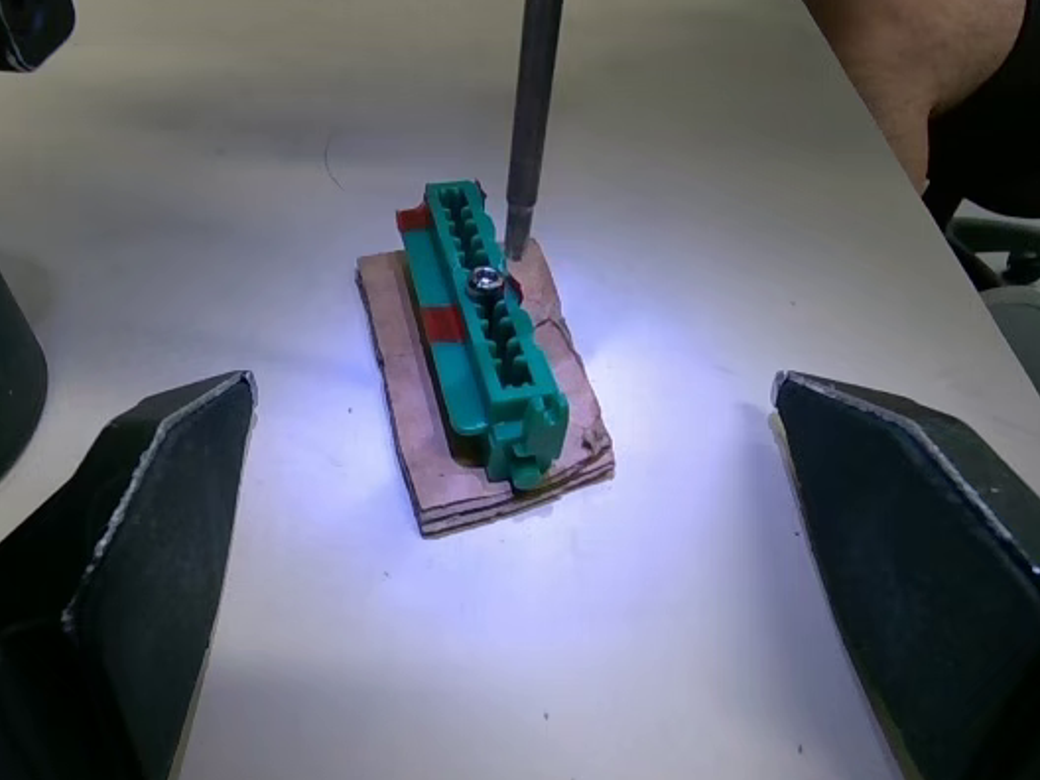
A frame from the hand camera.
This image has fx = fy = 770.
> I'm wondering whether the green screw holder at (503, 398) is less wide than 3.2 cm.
Yes.
